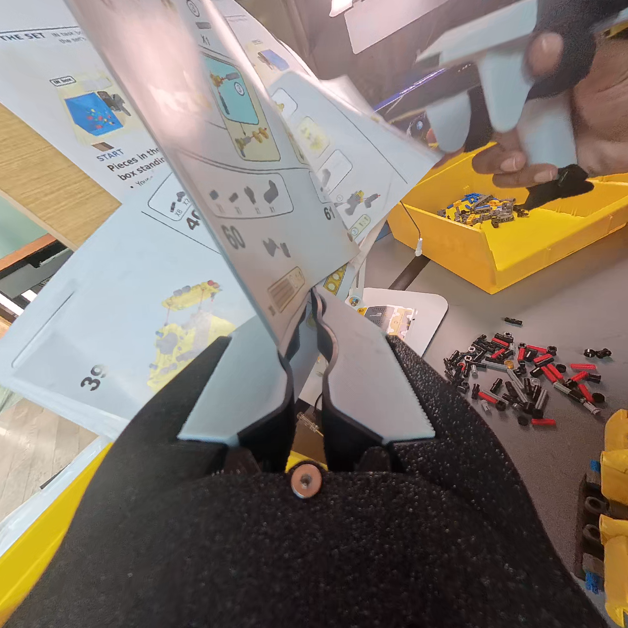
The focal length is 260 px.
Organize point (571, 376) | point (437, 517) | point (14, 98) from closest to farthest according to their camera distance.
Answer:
point (437, 517)
point (14, 98)
point (571, 376)

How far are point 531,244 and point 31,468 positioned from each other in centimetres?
275.3

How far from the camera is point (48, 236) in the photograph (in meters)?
1.057

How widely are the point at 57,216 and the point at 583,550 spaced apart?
34.6 cm

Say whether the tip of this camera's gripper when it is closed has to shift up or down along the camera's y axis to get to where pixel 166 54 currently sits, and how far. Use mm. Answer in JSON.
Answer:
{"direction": "up", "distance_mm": 58}

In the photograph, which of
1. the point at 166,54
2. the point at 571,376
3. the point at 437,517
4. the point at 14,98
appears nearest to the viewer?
the point at 437,517

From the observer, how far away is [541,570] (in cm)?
4.4

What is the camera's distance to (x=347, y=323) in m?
0.103

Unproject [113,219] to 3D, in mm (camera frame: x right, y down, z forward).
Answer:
(-109, -51, 143)

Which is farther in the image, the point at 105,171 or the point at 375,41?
the point at 375,41

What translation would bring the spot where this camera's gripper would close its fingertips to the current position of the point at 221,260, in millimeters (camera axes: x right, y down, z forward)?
(-56, -18, 8)

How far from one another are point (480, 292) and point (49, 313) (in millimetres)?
425

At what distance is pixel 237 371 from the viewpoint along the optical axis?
82mm

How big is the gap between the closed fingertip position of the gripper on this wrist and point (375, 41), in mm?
571

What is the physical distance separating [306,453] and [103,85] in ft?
1.147

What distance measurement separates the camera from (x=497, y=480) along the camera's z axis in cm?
5.6

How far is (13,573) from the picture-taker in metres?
0.223

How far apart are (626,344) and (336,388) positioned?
0.328 m

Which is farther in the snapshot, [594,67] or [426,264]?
[426,264]

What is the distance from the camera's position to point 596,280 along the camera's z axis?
0.300m

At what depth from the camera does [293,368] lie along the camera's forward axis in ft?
0.406

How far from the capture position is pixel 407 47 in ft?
1.539

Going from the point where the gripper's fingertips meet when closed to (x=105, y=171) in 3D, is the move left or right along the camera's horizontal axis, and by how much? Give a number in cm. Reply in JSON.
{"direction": "left", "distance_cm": 11.9}

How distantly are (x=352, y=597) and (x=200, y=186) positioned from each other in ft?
0.294

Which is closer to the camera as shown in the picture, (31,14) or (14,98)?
(14,98)

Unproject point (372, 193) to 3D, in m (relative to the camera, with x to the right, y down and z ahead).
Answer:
(0.041, -0.084, 0.183)

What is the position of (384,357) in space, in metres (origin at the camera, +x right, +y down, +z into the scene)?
(0.024, 0.015, 0.088)
